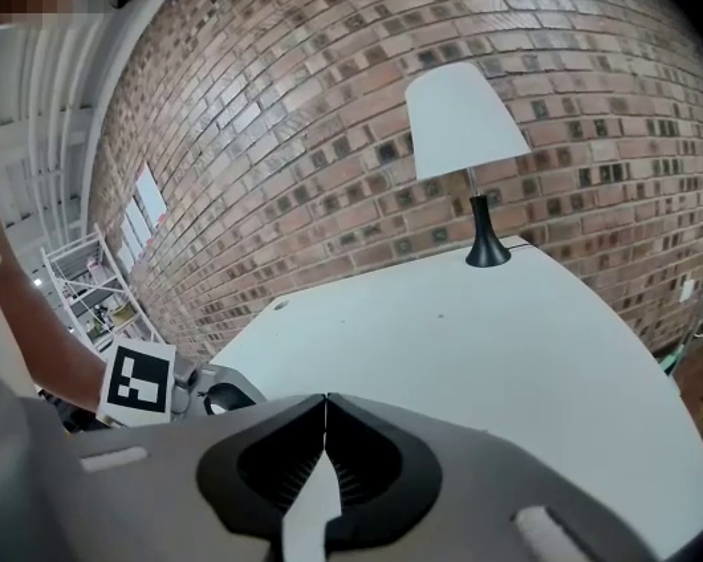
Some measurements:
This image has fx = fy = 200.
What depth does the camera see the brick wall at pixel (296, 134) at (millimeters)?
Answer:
Its depth is about 481 mm.
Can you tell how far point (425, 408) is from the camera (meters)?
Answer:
Close to 0.178 m.
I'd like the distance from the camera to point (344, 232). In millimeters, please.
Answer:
Close to 579 mm.
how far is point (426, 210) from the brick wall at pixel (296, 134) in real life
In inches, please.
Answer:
Somewhere around 16.0 in.
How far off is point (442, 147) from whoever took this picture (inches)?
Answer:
The depth is 11.3 in.
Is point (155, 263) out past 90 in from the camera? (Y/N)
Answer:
N.
